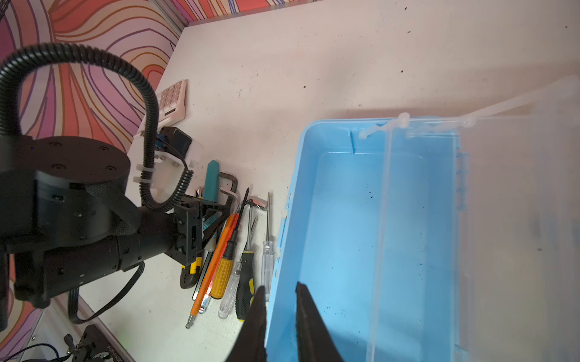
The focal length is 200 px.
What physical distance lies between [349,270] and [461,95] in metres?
0.254

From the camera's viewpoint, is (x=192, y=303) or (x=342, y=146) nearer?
(x=342, y=146)

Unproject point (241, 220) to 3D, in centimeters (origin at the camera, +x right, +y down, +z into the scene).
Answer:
(-6.3, 6.3, 33.9)

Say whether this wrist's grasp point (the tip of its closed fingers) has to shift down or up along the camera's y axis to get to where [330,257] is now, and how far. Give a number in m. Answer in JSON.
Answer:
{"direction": "down", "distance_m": 0.044}

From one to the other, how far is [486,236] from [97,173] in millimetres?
356

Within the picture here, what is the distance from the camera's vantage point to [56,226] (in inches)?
5.46

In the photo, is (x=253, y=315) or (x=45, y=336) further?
(x=45, y=336)

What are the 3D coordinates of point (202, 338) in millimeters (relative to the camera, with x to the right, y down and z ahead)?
(-115, 224, 307)

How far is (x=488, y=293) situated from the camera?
0.655ft

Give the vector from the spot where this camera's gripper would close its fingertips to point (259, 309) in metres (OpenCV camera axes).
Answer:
(-0.006, -0.005, -0.018)

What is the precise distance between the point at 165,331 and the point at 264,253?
222 millimetres

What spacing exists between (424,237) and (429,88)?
190 mm

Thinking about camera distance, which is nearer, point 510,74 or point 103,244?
point 103,244

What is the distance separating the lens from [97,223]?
152 millimetres

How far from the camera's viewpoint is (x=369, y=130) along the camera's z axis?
22.5 centimetres

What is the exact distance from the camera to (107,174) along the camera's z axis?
0.476 feet

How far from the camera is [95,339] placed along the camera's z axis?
0.383 metres

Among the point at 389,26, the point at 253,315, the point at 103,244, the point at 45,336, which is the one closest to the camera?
the point at 253,315

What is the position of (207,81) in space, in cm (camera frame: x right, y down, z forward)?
(-17.2, -22.3, 48.8)

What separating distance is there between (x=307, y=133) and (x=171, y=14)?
652 mm

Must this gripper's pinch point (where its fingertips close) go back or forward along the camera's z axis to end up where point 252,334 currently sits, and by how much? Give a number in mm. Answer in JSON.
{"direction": "back", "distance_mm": 29}

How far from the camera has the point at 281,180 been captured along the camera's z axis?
33.0cm

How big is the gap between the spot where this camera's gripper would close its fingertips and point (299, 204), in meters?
0.162

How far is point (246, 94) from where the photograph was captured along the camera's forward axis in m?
0.420

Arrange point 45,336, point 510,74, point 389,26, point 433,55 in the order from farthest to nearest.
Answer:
point 45,336, point 389,26, point 433,55, point 510,74

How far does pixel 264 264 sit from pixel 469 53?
385 millimetres

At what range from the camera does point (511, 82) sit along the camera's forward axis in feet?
0.796
